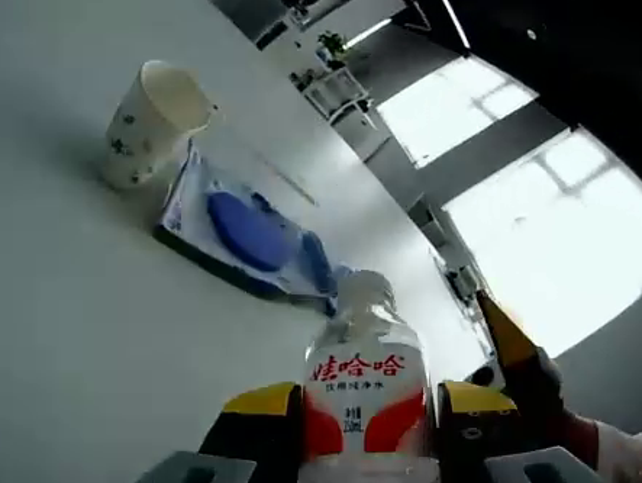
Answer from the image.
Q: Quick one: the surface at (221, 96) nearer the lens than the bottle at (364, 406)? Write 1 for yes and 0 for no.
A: 0
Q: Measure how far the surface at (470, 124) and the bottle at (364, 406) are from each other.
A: 3.77 m
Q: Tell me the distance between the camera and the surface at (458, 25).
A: 3.21 m
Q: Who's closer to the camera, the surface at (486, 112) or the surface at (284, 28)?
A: The surface at (284, 28)
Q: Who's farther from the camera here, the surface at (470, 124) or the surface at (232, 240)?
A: The surface at (470, 124)
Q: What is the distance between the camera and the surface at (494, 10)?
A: 2.51 m
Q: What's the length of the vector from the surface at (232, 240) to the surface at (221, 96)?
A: 0.29 m
